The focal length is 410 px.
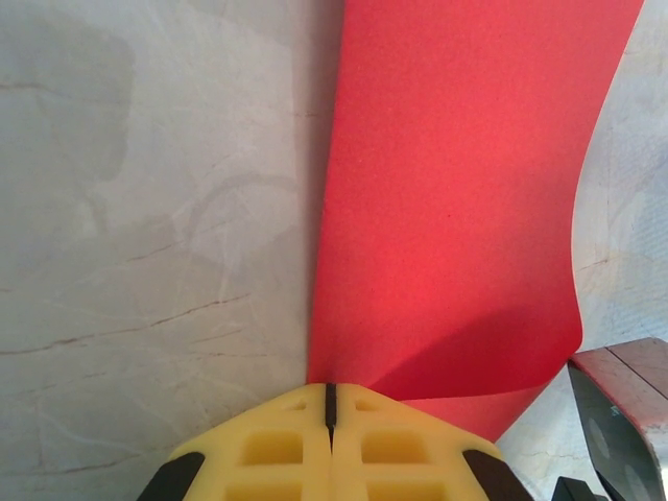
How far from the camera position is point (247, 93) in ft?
0.212

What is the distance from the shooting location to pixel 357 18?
7.0 cm

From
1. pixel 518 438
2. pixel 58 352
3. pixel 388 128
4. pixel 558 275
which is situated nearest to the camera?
pixel 58 352

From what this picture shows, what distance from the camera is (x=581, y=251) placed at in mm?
153

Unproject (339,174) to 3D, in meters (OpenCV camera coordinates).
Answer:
(0.002, -0.015, 0.078)

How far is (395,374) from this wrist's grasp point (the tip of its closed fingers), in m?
0.017

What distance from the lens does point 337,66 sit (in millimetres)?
72

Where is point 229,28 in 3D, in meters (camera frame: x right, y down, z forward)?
(-0.015, -0.033, 0.060)

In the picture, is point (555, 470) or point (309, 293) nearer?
point (309, 293)

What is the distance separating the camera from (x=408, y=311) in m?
0.096

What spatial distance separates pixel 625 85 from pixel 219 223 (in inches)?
5.78

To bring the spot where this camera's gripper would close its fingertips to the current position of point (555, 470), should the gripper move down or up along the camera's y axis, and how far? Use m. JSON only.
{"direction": "down", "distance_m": 0.077}

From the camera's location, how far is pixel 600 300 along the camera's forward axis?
17.8cm

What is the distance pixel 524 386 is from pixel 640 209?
0.102 meters

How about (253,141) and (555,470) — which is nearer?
(253,141)

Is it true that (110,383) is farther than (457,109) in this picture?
No

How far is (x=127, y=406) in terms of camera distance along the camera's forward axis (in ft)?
0.221

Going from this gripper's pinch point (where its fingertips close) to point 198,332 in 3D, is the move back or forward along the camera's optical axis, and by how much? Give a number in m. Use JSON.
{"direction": "back", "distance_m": 0.022}

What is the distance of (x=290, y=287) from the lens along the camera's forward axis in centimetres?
8.0

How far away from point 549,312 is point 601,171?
5.5cm

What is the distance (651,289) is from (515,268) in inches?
6.24

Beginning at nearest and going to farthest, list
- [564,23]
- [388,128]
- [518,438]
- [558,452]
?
[388,128] → [564,23] → [518,438] → [558,452]

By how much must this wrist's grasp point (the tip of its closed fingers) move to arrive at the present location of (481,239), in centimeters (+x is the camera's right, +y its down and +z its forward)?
(3.9, -3.8, 1.2)

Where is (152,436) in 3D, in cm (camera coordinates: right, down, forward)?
(-3.1, 3.2, 7.1)

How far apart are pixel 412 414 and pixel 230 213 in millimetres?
48

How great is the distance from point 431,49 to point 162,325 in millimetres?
70

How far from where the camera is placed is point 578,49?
0.350 feet
